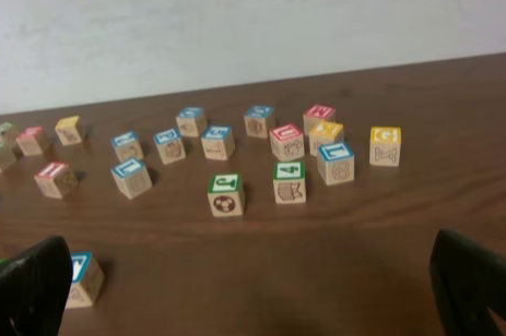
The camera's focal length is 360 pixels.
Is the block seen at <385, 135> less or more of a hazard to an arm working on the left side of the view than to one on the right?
Less.
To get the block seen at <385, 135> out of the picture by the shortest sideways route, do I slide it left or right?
Right.
